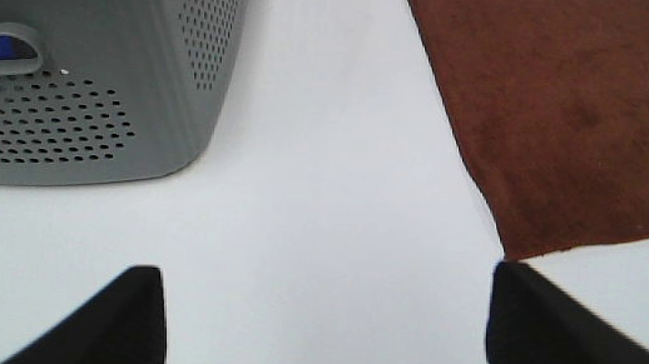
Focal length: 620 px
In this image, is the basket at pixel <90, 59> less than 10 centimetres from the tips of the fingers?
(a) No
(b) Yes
(a) No
